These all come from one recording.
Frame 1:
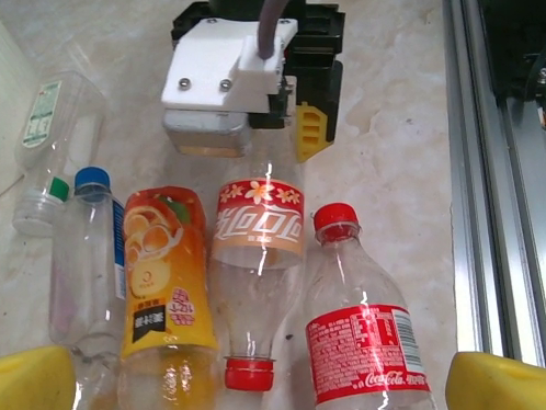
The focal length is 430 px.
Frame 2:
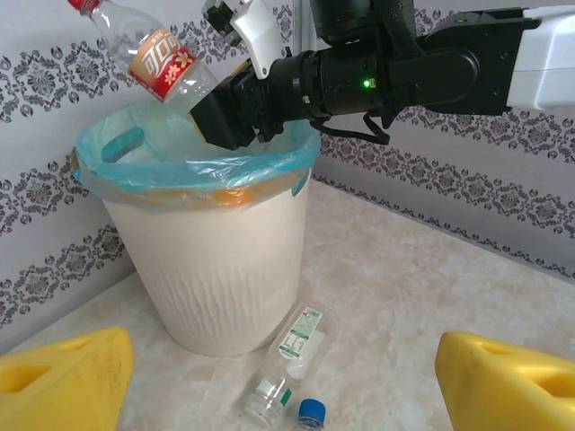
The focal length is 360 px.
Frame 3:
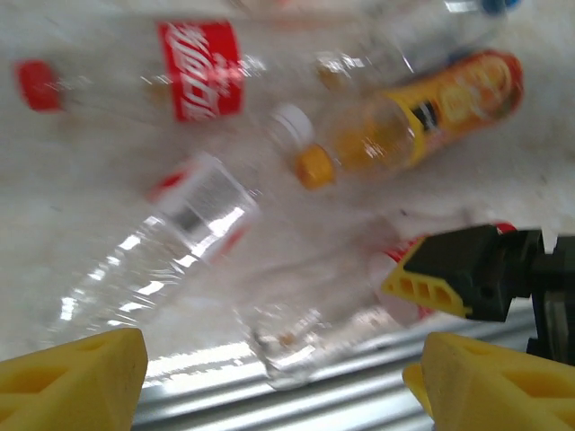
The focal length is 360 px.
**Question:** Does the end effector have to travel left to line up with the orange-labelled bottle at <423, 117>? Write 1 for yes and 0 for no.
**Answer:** 0

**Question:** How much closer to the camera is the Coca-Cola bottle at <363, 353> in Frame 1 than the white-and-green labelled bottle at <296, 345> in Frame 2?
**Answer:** 22.7 centimetres

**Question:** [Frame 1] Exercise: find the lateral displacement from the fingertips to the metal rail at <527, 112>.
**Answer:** 22.0 centimetres to the right

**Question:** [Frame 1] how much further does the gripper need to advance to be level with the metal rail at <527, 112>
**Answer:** 28.5 centimetres

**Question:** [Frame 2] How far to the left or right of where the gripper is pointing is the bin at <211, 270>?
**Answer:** 7.7 centimetres to the left

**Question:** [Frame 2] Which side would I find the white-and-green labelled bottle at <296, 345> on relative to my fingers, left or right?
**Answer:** right

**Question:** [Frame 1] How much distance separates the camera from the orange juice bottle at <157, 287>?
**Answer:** 27.2 centimetres

